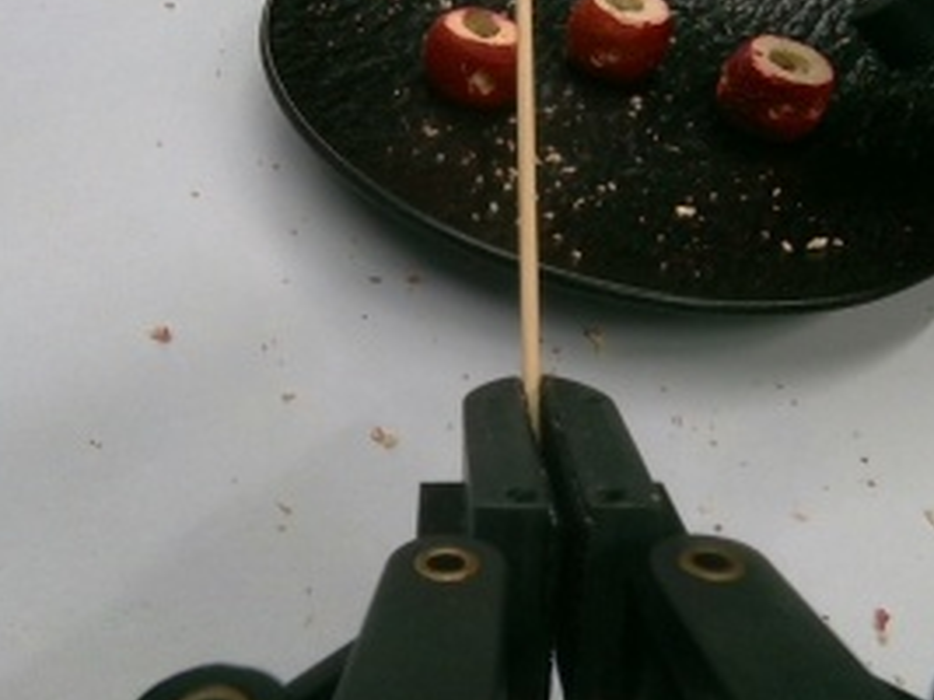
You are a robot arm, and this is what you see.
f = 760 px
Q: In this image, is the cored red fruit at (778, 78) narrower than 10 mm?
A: no
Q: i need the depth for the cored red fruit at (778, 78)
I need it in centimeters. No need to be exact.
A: Estimated at 21 cm.
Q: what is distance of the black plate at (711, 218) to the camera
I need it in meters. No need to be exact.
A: Maybe 0.19 m.
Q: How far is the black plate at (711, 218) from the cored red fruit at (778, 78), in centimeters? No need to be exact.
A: That's roughly 5 cm.
